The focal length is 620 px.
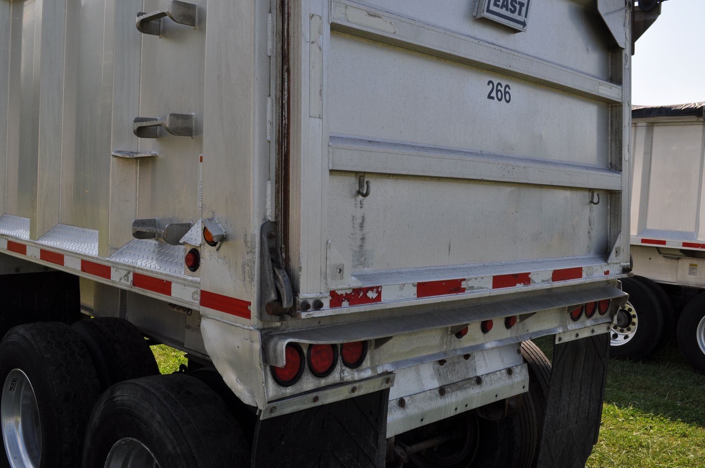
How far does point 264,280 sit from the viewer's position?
77.1 inches

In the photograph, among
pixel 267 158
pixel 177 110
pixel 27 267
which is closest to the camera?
pixel 267 158

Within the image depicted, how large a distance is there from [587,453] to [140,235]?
2.70 m

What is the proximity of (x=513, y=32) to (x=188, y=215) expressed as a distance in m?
1.69

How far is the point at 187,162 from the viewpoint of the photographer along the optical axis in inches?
93.3

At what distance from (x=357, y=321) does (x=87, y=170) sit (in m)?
1.63

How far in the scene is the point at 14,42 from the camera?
12.7 ft

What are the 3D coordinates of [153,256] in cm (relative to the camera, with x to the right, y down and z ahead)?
(-81, 9, 253)

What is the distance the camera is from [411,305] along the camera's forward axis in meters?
2.38

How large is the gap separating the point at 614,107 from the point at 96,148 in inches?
108

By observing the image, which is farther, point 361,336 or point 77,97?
point 77,97

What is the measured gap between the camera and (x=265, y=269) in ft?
6.42

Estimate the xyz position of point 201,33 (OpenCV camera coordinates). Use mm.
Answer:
(-554, -738, 2290)

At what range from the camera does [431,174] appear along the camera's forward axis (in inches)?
96.2

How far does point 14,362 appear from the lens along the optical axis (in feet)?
10.5

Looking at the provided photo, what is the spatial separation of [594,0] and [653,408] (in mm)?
3808

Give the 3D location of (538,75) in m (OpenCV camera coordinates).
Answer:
(0.88, -0.75, 2.95)

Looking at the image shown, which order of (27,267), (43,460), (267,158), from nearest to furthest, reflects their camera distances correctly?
(267,158) → (43,460) → (27,267)

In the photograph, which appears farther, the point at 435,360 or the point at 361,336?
the point at 435,360

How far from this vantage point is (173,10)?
2.24 meters

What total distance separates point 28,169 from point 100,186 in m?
1.01

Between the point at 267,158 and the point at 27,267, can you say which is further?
the point at 27,267

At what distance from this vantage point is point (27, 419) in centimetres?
340
